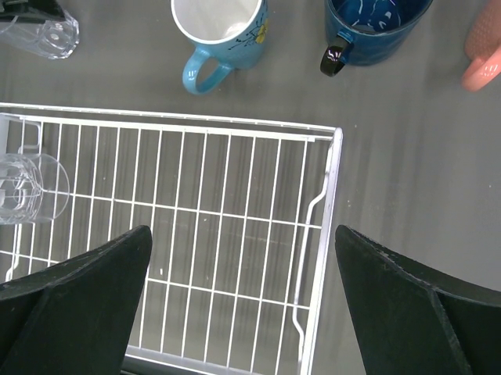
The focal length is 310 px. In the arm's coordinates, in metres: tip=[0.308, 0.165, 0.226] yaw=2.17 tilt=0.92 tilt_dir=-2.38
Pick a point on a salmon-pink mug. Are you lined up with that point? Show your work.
Salmon-pink mug: at (482, 47)
Going straight down, the gripper lands at: (282, 213)
Error right in the picture ≈ 0.186 m
Error up in the picture ≈ 0.155 m
Picture right, in the arm's axes = (cos(yaw), sin(yaw)) = (cos(2.17), sin(2.17)) = (-0.564, 0.826)
Picture up, in the arm's axes = (-sin(yaw), cos(yaw)) = (-0.826, -0.564)
Move = error right × picture right + error up × picture up = 0.186 × (-0.564, 0.826) + 0.155 × (-0.826, -0.564) = (-0.233, 0.066) m
New position = tip + move = (0.308, 0.165) + (-0.233, 0.066) = (0.075, 0.231) m
Length of the move = √((-0.233)² + 0.066²) = 0.242 m
Lined up (within 0.02 m)? 0.242 ≥ 0.02, so no
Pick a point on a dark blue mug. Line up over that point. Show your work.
Dark blue mug: at (368, 42)
Going straight down, the gripper lands at: (282, 213)
Error right in the picture ≈ 0.084 m
Error up in the picture ≈ 0.156 m
Picture right, in the arm's axes = (cos(yaw), sin(yaw)) = (cos(2.17), sin(2.17)) = (-0.564, 0.826)
Picture up, in the arm's axes = (-sin(yaw), cos(yaw)) = (-0.826, -0.564)
Move = error right × picture right + error up × picture up = 0.084 × (-0.564, 0.826) + 0.156 × (-0.826, -0.564) = (-0.176, -0.019) m
New position = tip + move = (0.308, 0.165) + (-0.176, -0.019) = (0.132, 0.146) m
Length of the move = √((-0.176)² + (-0.019)²) = 0.177 m
Lined up before moving (within 0.02 m)? 0.177 ≥ 0.02, so no
